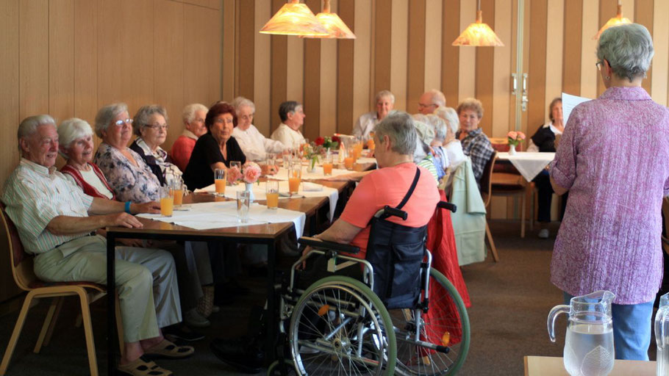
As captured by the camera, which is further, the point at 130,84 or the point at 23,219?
the point at 130,84

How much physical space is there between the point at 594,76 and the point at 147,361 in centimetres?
676

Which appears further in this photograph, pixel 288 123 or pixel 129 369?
pixel 288 123

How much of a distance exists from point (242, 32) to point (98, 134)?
512 cm

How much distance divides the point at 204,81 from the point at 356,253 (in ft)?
18.3

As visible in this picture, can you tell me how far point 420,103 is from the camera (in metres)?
8.12

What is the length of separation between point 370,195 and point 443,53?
6.18m

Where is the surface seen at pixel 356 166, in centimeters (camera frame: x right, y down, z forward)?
(19, -19, 649)

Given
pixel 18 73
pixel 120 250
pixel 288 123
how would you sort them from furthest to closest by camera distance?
pixel 288 123 > pixel 18 73 > pixel 120 250

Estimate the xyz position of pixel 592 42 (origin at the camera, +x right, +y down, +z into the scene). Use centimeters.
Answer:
(309, -174, 866)

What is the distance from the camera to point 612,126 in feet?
8.05

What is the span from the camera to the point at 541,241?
7.50 metres

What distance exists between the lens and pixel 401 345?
13.3ft

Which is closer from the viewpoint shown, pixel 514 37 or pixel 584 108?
pixel 584 108

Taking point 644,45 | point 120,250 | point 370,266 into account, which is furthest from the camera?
point 120,250

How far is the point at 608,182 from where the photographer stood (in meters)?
2.48

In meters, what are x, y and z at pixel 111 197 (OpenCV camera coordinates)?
(-1.30, 0.05, 4.22)

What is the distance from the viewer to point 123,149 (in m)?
4.45

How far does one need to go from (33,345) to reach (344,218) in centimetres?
204

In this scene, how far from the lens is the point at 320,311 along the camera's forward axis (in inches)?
122

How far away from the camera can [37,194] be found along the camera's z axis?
3490 mm

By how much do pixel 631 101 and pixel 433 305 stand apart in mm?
1525

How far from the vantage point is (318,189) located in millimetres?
4742
